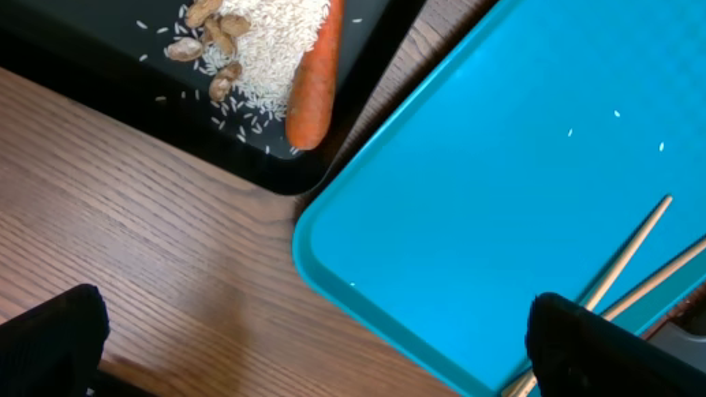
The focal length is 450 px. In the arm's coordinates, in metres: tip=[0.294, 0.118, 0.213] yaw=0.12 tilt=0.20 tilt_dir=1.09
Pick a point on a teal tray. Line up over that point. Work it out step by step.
Teal tray: at (579, 116)
Going straight down, the gripper lands at: (282, 113)
Offset right in the picture ≈ 0.218 m
Offset up in the picture ≈ -0.007 m
Picture right, in the arm's axes = (cos(yaw), sin(yaw)) = (cos(0.12), sin(0.12)) = (0.993, 0.120)
Picture up, in the arm's axes = (-sin(yaw), cos(yaw)) = (-0.120, 0.993)
Move = offset right × picture right + offset up × picture up = 0.218 × (0.993, 0.120) + (-0.007) × (-0.120, 0.993) = (0.217, 0.019) m
Goal = tip + move = (0.294, 0.118) + (0.217, 0.019) = (0.511, 0.137) m
Distance to move = √(0.217² + 0.019²) = 0.218 m
Lined up before moving (within 0.02 m)? 0.218 ≥ 0.02, so no
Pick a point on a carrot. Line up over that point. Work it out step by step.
Carrot: at (312, 97)
Going straight down, the gripper lands at: (282, 113)
Offset right in the picture ≈ 0.018 m
Offset up in the picture ≈ 0.012 m
Picture right, in the arm's axes = (cos(yaw), sin(yaw)) = (cos(0.12), sin(0.12)) = (0.993, 0.120)
Picture up, in the arm's axes = (-sin(yaw), cos(yaw)) = (-0.120, 0.993)
Move = offset right × picture right + offset up × picture up = 0.018 × (0.993, 0.120) + 0.012 × (-0.120, 0.993) = (0.016, 0.014) m
Goal = tip + move = (0.294, 0.118) + (0.016, 0.014) = (0.310, 0.132) m
Distance to move = √(0.016² + 0.014²) = 0.021 m
Lined up before moving (within 0.02 m)? 0.021 ≥ 0.02, so no
